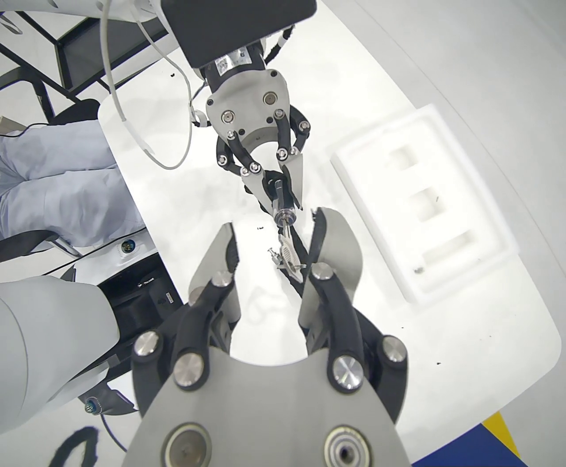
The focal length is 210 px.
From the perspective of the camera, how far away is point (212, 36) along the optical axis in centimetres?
9.7

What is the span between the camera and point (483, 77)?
98.4 centimetres

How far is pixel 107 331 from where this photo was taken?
40.2cm

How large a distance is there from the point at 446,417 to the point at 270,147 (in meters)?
0.617

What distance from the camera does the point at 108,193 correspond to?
543mm

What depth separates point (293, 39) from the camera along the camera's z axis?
45.1 centimetres

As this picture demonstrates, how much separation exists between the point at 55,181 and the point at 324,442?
2.607 ft

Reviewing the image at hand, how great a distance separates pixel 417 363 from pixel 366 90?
541mm

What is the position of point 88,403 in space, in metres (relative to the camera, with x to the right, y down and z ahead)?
(-0.629, 0.597, 0.633)

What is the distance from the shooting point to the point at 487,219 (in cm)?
34.3

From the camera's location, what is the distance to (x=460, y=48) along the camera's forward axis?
3.323ft

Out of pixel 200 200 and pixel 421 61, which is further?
pixel 421 61

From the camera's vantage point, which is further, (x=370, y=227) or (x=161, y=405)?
(x=370, y=227)

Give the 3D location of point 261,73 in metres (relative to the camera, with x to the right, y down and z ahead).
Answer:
(-0.013, -0.128, 0.173)

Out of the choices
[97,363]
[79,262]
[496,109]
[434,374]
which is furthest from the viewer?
[496,109]

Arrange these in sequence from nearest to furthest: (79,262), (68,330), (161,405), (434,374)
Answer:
(161,405) < (68,330) < (434,374) < (79,262)

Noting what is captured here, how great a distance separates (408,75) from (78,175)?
1.469 m

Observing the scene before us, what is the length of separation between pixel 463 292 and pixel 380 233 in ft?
0.652

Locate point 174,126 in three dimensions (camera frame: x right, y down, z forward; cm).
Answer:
(-22.7, -21.9, 45.9)

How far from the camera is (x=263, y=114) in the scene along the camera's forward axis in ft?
0.588

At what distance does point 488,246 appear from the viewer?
0.339 meters

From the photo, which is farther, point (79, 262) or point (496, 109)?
point (496, 109)

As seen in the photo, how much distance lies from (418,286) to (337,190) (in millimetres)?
220
